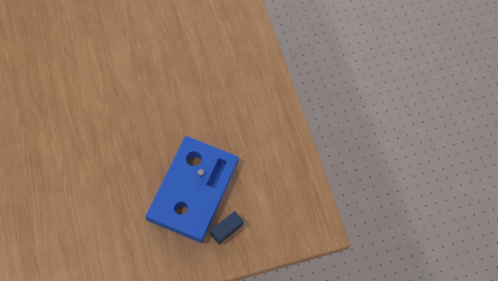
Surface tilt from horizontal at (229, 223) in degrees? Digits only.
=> 0
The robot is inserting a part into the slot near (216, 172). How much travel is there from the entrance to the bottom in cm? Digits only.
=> 2
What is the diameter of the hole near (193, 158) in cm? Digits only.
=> 3
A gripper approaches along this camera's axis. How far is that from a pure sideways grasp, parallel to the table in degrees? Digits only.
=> 66
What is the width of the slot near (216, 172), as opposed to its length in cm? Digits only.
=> 2
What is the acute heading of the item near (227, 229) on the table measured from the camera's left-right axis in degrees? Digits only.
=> 40
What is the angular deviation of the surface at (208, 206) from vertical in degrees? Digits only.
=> 90
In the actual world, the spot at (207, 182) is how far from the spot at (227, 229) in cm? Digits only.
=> 10
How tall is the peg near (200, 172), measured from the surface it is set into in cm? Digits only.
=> 1
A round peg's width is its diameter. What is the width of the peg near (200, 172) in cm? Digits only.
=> 1
